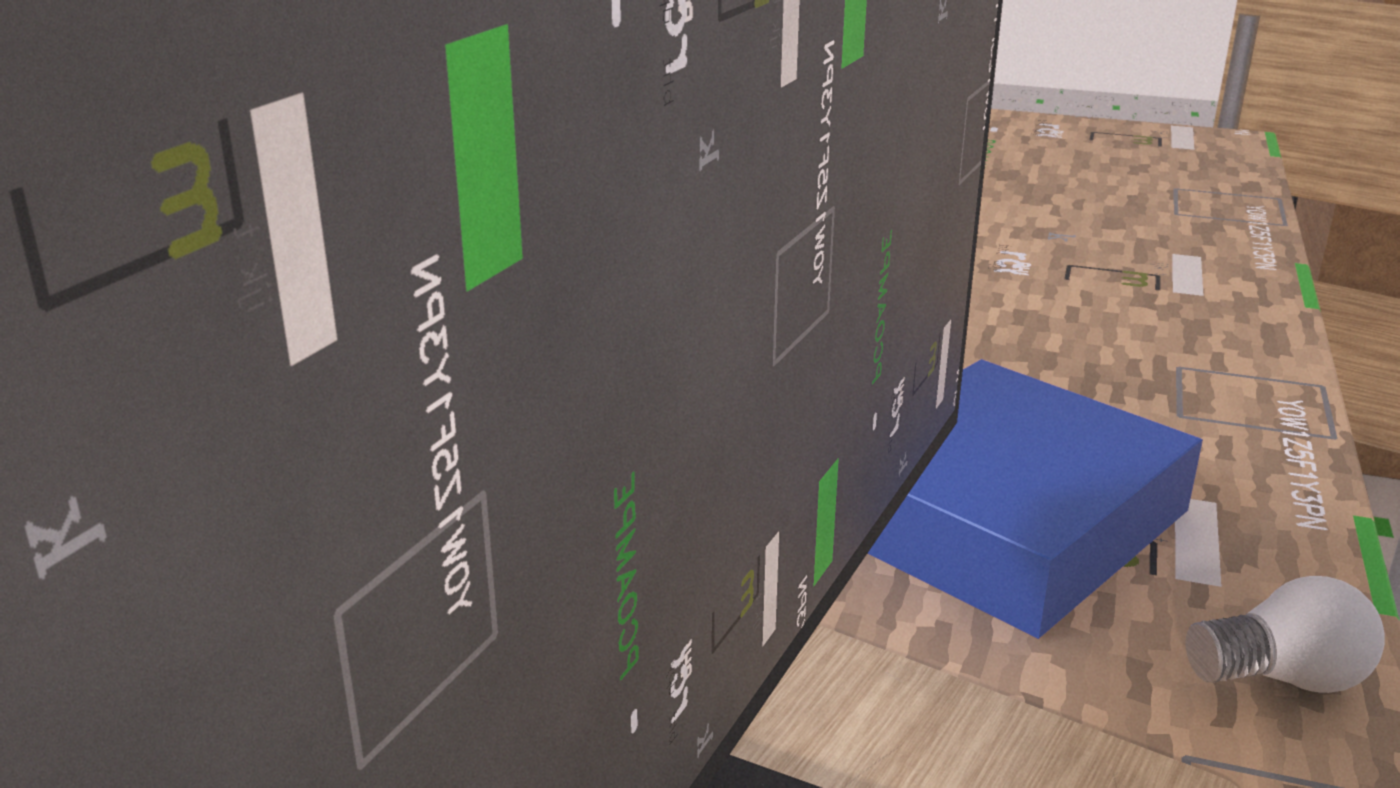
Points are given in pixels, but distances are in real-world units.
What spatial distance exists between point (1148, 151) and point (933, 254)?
859mm

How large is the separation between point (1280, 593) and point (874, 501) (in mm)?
204

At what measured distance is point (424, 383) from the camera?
0.696 feet

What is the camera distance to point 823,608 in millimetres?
449

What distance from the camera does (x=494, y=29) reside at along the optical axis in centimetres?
20.9

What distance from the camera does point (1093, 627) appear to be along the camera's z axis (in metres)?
0.600

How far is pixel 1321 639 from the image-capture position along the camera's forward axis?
1.756 feet

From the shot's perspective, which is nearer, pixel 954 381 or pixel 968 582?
pixel 954 381

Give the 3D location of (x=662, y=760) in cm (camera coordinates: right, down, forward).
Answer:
(-1.0, 9.6, 34.3)

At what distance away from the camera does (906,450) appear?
503 millimetres

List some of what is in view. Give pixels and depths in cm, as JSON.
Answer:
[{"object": "bulb", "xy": [1294, 638], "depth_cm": 53.8}]

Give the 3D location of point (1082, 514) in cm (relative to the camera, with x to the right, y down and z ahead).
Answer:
(17.6, 5.5, 60.3)

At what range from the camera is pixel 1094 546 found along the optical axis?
1.982ft

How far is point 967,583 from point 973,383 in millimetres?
146

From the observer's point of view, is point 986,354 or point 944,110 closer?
point 944,110

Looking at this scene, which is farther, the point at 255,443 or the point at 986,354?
the point at 986,354

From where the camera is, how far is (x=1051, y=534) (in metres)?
0.588

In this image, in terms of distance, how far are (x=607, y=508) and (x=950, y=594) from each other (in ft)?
1.220
